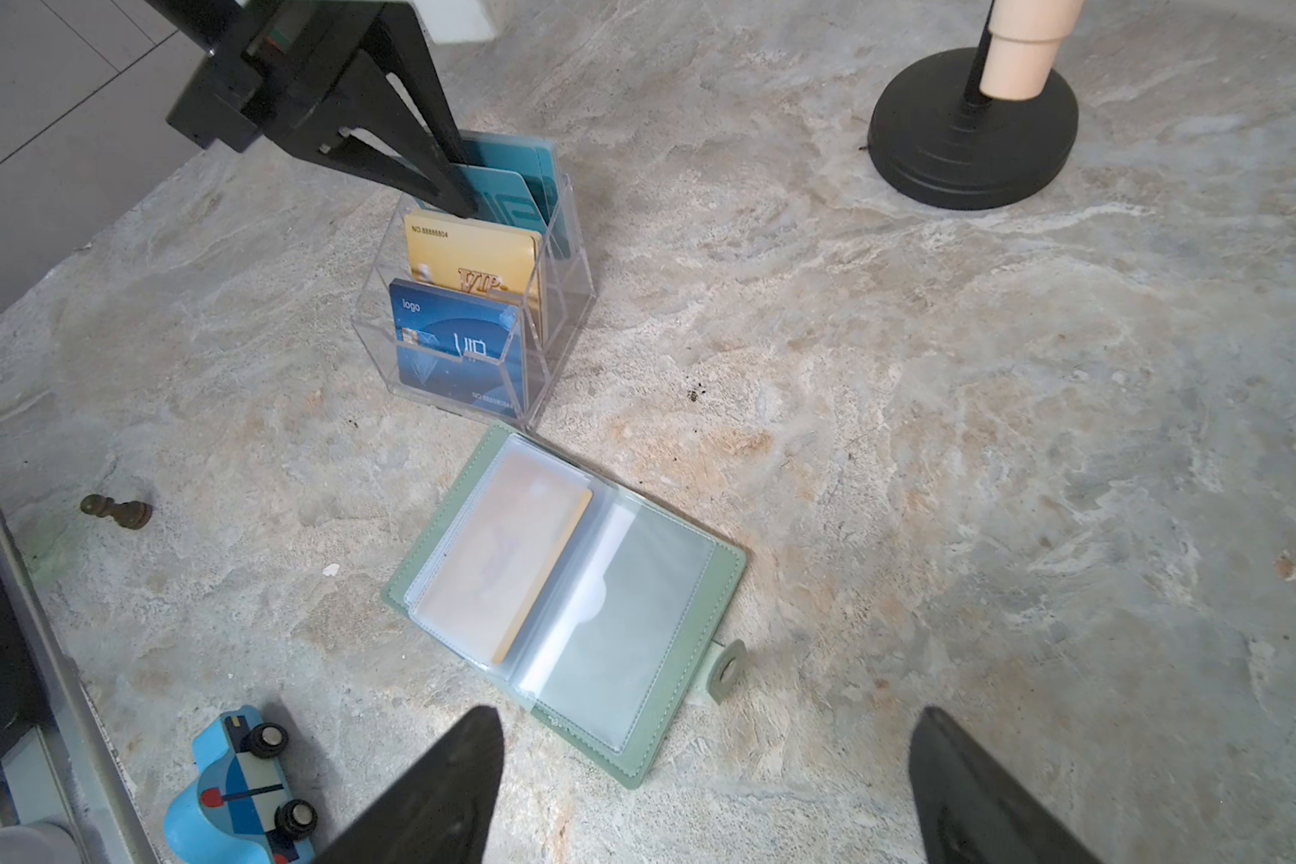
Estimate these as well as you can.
Operator: If the peach post near x=1029, y=10 were nudged slightly to the left from the camera's view, would the peach post near x=1029, y=10 and the blue toy car near x=233, y=790 end up further apart or closer together?
Robot: closer together
Operator: With the camera turning rightward, would whatever is at the centre of the current view leave the shot earlier or later than the blue toy car near x=233, y=790?
Robot: later
Operator: If I poke the left side of the peach post near x=1029, y=10, as seen in the image, does it move closer to the tan plastic card near x=507, y=557?
Robot: no
